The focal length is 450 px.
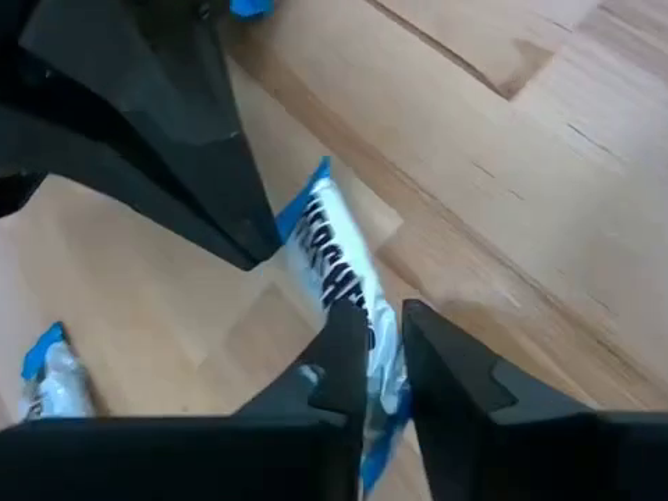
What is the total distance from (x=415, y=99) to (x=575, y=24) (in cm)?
4.6

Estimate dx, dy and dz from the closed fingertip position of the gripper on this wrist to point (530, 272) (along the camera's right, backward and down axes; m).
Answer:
(0.036, -0.006, -0.013)

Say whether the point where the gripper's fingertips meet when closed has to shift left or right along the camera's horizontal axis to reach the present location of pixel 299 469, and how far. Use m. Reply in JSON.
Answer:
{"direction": "left", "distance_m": 0.018}

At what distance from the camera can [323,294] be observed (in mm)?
127

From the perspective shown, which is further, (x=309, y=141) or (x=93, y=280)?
(x=93, y=280)

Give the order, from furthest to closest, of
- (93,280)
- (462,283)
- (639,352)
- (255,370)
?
(93,280)
(255,370)
(462,283)
(639,352)

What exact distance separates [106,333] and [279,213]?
0.296 feet

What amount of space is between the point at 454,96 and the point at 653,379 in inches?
3.47

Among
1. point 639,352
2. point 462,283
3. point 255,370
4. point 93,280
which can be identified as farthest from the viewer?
point 93,280

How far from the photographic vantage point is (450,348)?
0.078 m

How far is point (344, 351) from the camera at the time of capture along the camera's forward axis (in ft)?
0.254

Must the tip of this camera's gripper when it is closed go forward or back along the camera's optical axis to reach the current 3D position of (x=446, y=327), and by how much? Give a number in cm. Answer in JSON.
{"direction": "back", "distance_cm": 2.0}

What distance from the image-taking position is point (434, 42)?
0.134 meters

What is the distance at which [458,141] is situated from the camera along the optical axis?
127mm

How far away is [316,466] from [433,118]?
11.4cm

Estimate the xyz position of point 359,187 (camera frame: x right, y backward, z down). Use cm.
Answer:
(0.8, -14.0, -1.9)

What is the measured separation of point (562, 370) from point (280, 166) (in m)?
0.104

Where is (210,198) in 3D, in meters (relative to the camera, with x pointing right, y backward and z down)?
(-0.033, -0.122, -0.014)

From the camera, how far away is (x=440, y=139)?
0.130 m

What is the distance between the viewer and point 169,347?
0.543ft

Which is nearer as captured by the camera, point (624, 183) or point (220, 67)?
point (624, 183)

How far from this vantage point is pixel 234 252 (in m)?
0.129

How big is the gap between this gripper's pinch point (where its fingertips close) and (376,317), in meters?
0.006

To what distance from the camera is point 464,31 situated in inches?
5.14

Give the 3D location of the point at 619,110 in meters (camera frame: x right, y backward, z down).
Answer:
(0.072, -0.110, -0.035)
